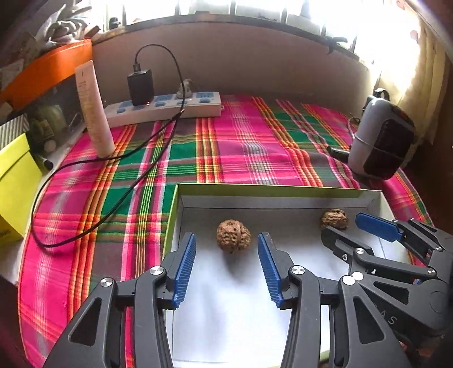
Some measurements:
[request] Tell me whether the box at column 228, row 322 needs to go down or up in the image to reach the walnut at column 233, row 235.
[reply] up
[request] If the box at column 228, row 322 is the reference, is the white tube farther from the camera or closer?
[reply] farther
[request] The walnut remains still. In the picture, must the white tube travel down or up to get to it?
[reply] down
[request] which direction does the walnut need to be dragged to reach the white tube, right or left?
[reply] left
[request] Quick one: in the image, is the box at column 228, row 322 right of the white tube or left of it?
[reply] right
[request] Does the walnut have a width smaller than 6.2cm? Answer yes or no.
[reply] yes
